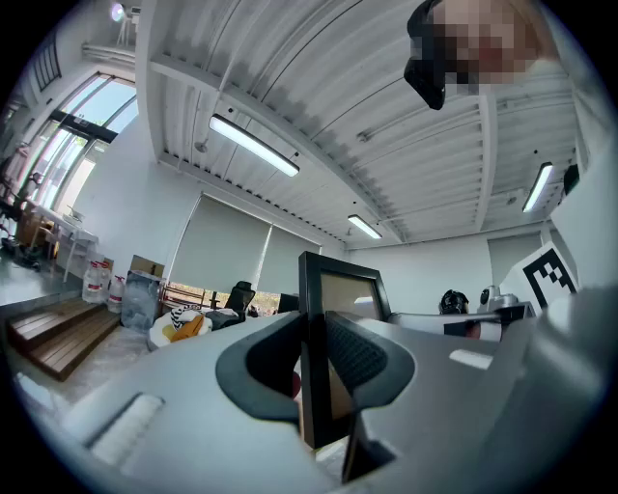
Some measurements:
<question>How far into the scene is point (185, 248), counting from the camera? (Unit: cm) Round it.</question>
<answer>212 centimetres from the camera.</answer>
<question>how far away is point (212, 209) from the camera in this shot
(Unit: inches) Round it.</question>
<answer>About 99 inches.</answer>
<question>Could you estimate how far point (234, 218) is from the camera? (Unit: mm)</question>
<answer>Looks like 2799 millimetres.</answer>
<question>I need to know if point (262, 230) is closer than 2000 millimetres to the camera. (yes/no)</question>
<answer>No</answer>
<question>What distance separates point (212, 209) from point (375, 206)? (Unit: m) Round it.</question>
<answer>The distance is about 3.07 metres.</answer>
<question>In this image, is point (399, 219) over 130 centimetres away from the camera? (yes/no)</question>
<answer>Yes</answer>
